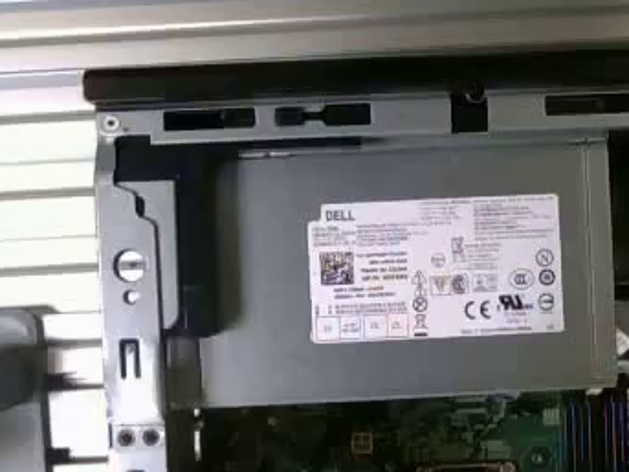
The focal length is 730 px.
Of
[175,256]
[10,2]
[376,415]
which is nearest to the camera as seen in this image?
[175,256]

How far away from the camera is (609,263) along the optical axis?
21.8 cm

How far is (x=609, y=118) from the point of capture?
21.4 centimetres

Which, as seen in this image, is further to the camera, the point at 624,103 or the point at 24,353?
the point at 24,353

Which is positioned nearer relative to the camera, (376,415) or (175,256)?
(175,256)

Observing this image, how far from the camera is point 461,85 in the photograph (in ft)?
0.705

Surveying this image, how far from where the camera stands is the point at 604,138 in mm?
224

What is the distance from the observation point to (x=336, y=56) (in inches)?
14.96

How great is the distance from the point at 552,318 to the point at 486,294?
2.2cm

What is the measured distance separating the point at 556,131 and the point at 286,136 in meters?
0.080

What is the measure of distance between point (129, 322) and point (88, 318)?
0.184 meters

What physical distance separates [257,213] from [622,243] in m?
0.231

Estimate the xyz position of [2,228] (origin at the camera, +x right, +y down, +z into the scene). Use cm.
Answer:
(-16.2, -0.3, 38.4)

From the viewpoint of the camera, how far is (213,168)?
0.224 meters

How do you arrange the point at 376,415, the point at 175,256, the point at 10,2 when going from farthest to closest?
the point at 10,2, the point at 376,415, the point at 175,256

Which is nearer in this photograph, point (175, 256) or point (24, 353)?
point (175, 256)

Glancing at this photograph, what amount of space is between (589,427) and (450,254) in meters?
0.183

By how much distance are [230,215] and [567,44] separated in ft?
0.777

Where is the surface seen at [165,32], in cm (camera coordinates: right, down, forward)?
(-7.6, -10.4, 38.5)

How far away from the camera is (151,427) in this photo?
20.7 centimetres

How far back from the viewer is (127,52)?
1.265 ft

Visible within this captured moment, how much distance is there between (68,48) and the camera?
0.387 m

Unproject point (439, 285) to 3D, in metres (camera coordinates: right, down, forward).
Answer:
(0.039, 0.015, 0.222)
